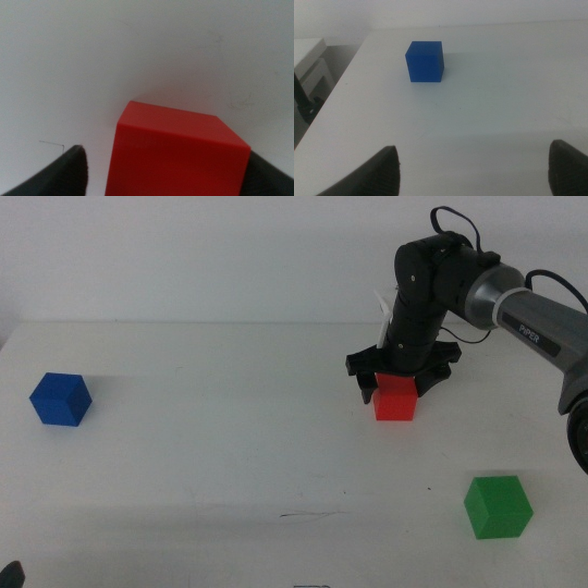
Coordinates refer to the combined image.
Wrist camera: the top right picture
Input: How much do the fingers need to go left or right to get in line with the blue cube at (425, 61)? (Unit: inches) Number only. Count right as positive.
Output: -2.7
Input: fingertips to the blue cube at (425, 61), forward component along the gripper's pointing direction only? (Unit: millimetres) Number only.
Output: 265
